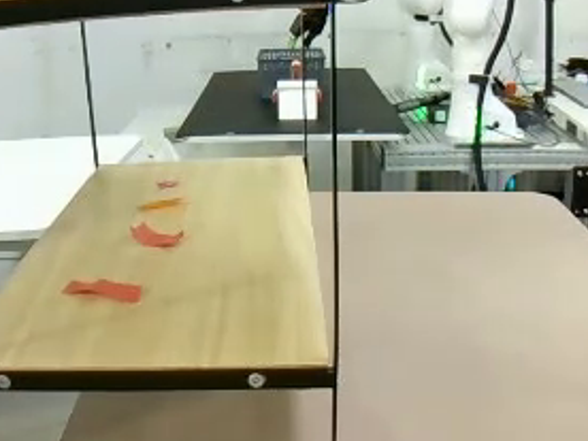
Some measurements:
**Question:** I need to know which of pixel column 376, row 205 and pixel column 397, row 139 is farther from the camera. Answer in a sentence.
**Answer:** Of pixel column 376, row 205 and pixel column 397, row 139, the one farther from the camera is pixel column 397, row 139.

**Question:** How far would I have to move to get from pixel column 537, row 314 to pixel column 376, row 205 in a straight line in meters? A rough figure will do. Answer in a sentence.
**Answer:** Pixel column 376, row 205 lies at a distance from pixel column 537, row 314 of about 0.4m.

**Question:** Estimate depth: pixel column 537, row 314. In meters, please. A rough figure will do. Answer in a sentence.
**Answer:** Pixel column 537, row 314 sits 0.8m from the camera.

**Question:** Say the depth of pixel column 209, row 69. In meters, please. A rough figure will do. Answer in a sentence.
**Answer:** The depth of pixel column 209, row 69 is 3.6m.

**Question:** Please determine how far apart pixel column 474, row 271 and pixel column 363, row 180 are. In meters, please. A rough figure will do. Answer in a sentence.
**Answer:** Taking depth into account, pixel column 474, row 271 and pixel column 363, row 180 are 1.3m apart.

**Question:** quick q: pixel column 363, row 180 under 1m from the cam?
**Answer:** No.

